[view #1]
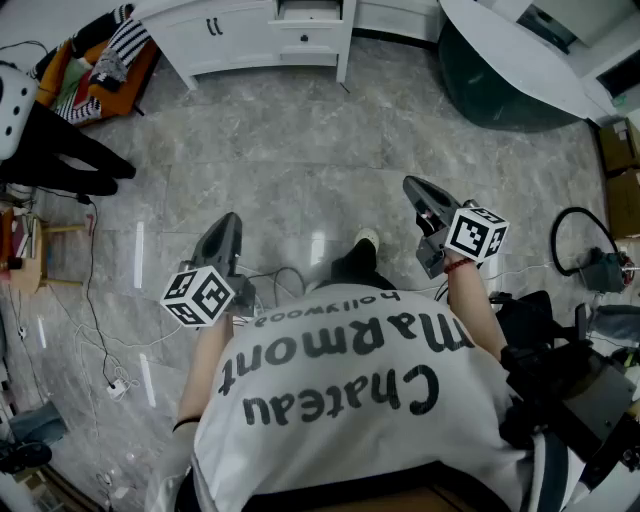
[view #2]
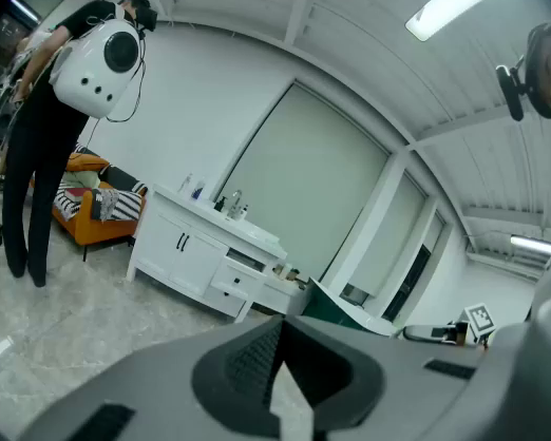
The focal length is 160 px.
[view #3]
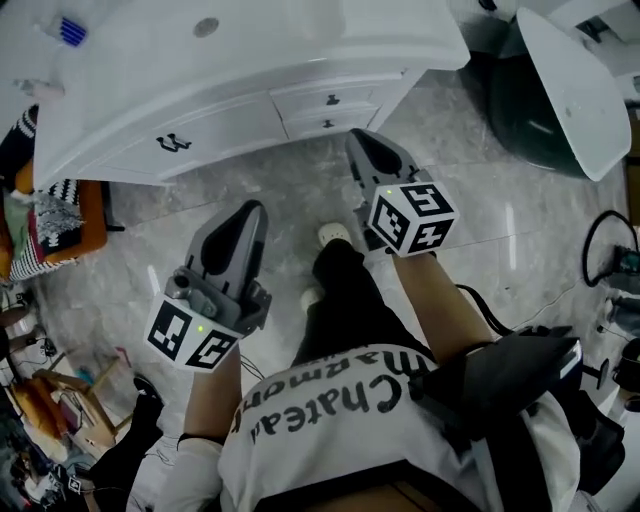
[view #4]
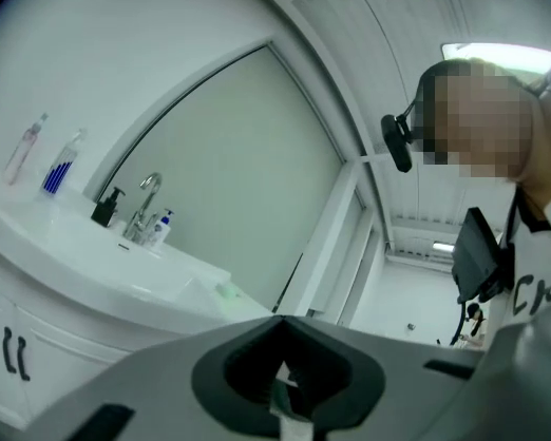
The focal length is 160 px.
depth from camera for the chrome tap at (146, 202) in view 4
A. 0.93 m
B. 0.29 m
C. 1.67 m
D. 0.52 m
D.
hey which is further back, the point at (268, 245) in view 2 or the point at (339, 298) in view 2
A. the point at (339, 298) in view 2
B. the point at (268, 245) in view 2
A.
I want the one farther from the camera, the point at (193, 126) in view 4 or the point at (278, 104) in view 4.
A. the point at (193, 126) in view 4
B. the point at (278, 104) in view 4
B.
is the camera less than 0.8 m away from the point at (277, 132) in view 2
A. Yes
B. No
B.
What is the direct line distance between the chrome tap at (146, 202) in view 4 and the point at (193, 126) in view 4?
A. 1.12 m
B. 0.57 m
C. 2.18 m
B.
